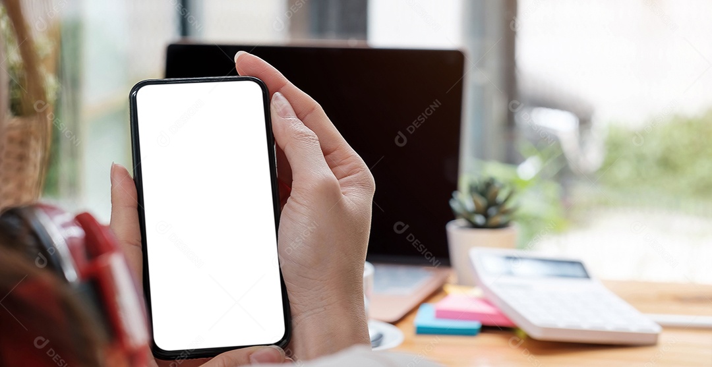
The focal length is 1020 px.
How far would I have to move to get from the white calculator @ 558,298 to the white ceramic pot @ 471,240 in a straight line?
13.2 centimetres

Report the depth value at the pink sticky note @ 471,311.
Approximately 87.3 centimetres.

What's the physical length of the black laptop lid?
It's 30.1 centimetres long.

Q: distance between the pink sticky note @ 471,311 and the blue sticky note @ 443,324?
It's about 3.4 centimetres.

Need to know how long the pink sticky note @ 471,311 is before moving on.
It comes to about 7.1 centimetres.

